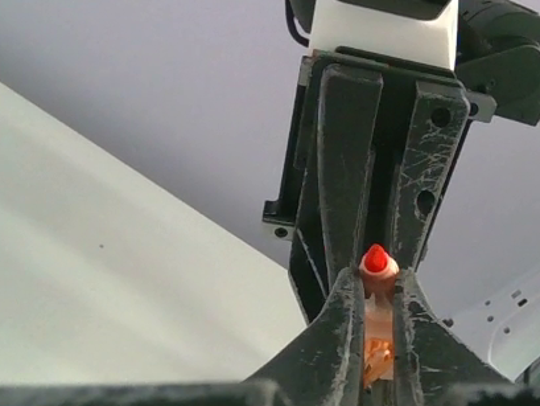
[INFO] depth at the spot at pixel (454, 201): 29.1in
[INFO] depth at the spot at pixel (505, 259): 29.6in
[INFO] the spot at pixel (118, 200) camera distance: 26.2in
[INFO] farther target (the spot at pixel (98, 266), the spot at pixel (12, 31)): the spot at pixel (12, 31)
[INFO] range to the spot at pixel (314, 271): 9.3in
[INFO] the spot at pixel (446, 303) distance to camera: 31.0in
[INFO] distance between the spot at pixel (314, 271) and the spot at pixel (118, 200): 18.4in
